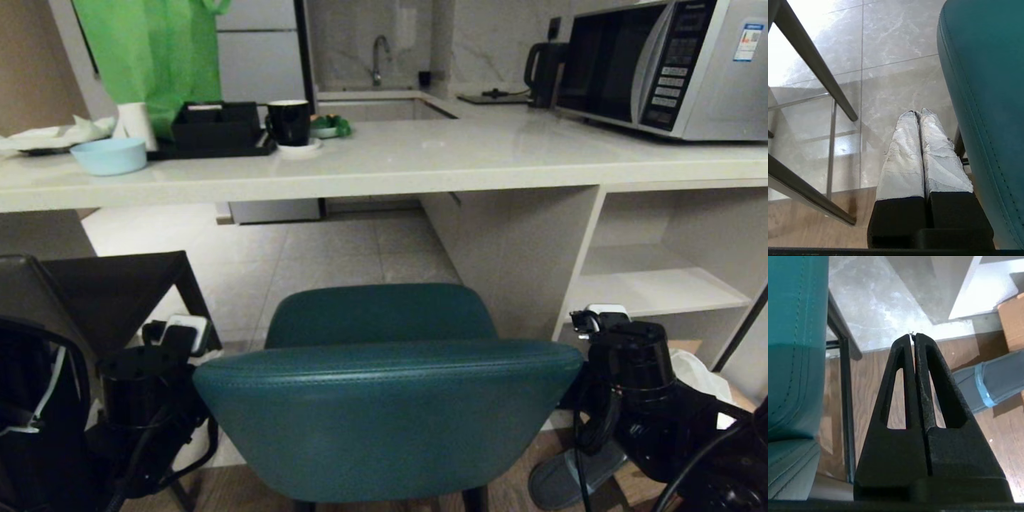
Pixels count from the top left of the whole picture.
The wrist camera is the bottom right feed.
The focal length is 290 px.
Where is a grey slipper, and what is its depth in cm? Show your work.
Position in the image: (1002, 376)
Edges: (998, 357), (1013, 396)
Size in the image = sqrt((1013 - 998)^2 + (396 - 357)^2) = 42 px
Physical size: about 8.9 cm
Depth = focal length * physical size / size in the image = 290 * 8.9 / 42 = 61.5 cm
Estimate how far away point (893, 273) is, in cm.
92.4
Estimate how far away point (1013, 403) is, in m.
0.741
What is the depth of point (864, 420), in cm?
74.6
